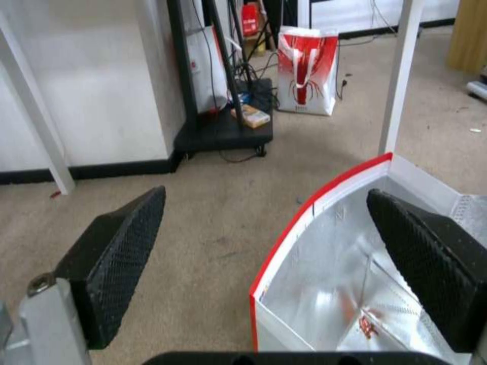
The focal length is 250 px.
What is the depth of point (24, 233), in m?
0.82
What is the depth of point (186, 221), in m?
0.77
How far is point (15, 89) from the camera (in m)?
0.79
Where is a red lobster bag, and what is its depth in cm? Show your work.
Position in the image: (307, 82)
Edges: (278, 69), (336, 72)
Span in the image = sqrt((336 - 278)^2 + (72 - 69)^2) = 58 px
Physical span: about 27.0 cm
Depth = focal length * physical span / span in the image = 250 * 27.0 / 58 = 116.4 cm
